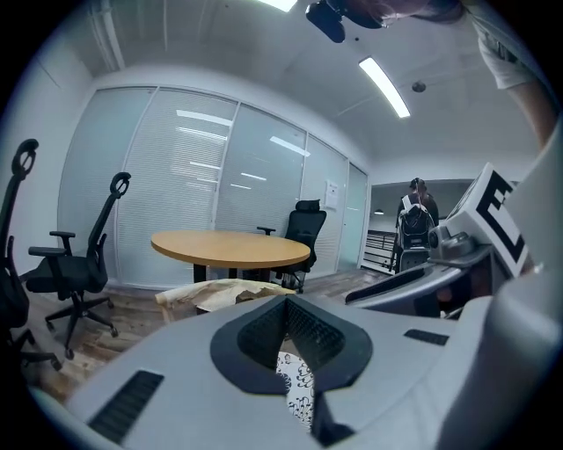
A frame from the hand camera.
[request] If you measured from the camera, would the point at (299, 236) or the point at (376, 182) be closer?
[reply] The point at (299, 236).
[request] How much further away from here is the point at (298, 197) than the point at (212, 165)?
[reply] Approximately 57 centimeters.
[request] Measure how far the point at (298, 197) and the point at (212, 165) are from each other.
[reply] Approximately 116 centimeters.
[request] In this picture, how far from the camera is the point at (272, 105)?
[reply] Approximately 151 centimeters.
